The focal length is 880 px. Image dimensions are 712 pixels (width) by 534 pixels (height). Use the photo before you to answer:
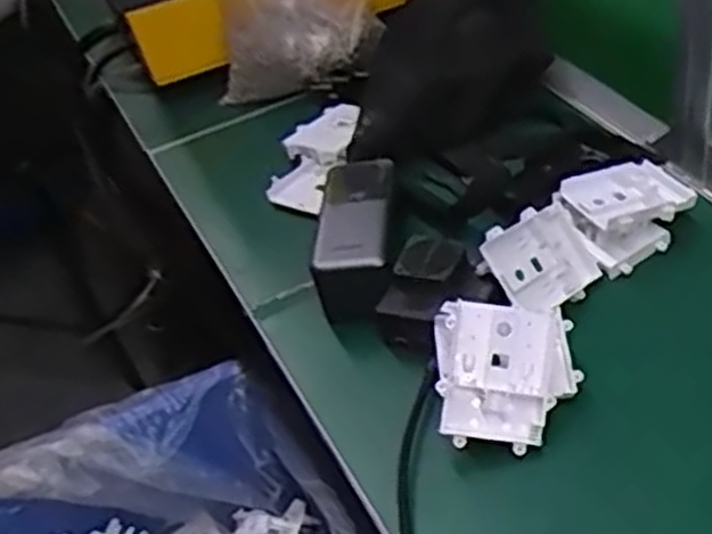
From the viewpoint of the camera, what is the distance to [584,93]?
773 millimetres

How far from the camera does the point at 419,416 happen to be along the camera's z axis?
0.532 m

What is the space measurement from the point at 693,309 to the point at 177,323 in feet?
3.099

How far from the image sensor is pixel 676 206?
0.603 metres

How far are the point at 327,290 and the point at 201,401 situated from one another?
0.286 meters

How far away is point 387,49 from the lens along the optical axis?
2.629ft

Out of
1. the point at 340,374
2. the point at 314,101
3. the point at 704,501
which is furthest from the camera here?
the point at 314,101

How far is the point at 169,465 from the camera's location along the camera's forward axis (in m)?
0.822

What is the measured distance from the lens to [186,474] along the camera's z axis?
82.9 cm

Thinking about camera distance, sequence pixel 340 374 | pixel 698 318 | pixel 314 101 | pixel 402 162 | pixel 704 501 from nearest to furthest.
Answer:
pixel 704 501 → pixel 698 318 → pixel 340 374 → pixel 402 162 → pixel 314 101

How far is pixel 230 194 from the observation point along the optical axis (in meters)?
0.911

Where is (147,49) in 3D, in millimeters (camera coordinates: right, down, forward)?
(-183, -194, 887)

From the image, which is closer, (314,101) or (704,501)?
(704,501)

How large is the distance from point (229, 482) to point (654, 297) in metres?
0.451

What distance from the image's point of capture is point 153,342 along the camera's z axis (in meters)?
1.406

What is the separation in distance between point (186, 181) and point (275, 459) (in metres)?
0.279

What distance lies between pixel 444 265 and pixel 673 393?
0.171m

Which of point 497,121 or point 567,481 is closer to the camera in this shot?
point 567,481

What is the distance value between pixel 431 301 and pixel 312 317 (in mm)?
106

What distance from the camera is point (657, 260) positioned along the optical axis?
1.987ft

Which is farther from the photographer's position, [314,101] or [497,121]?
[314,101]

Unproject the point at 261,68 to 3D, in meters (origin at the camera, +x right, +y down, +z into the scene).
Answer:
(-0.081, -0.179, 0.870)

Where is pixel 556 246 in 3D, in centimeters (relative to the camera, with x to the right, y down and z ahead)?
(13.6, -1.4, 58.7)
